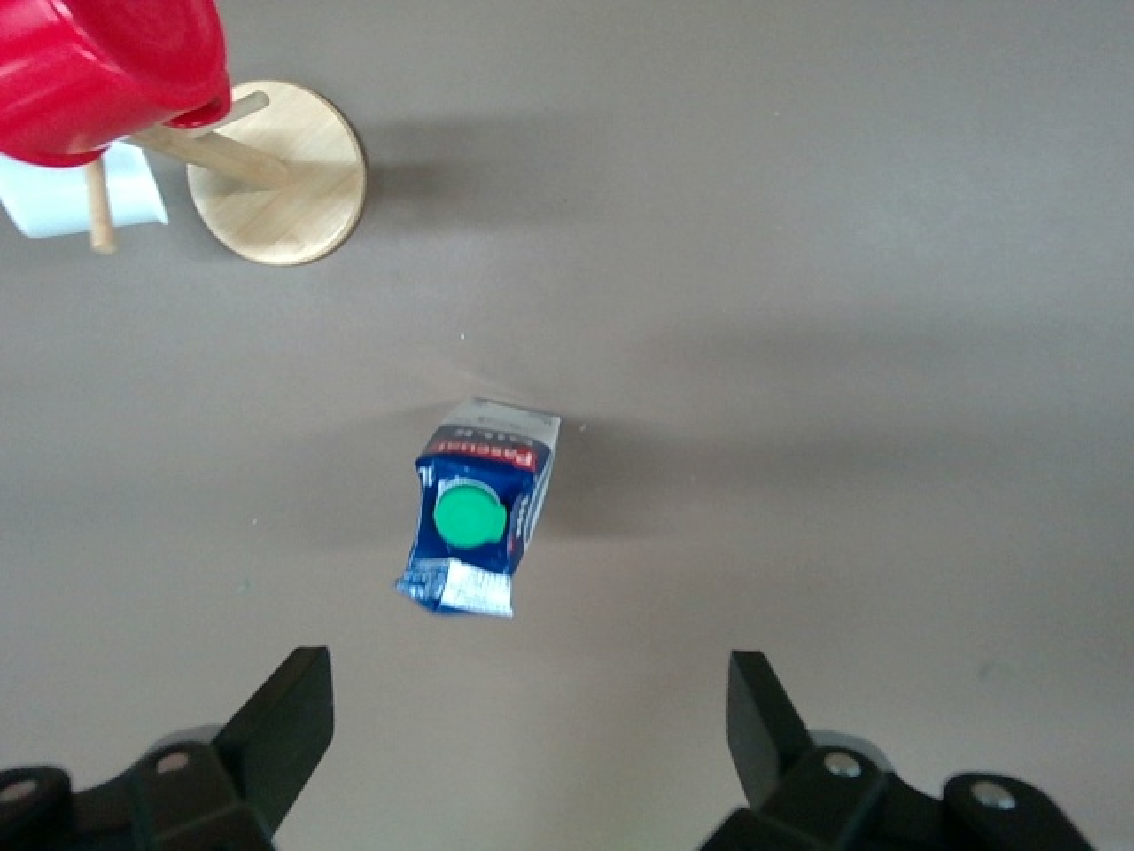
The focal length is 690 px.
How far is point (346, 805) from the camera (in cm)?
61.0
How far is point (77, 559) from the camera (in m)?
0.558
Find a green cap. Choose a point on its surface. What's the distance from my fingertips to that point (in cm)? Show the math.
Where the fingertips would meet: pixel (529, 692), depth ≈ 16.4 cm
Green cap: pixel (470, 518), depth ≈ 34.5 cm
Ahead = object depth - fingertip depth = 34.5 - 16.4 = 18.1 cm
Right of the fingertips ≈ -4.1 cm
Down from the fingertips ≈ -1.9 cm
Distance = sqrt(ahead^2 + right^2 + down^2) = sqrt(18.1^2 + (-4.1)^2 + (-1.9)^2) = 18.7 cm
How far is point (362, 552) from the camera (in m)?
0.557
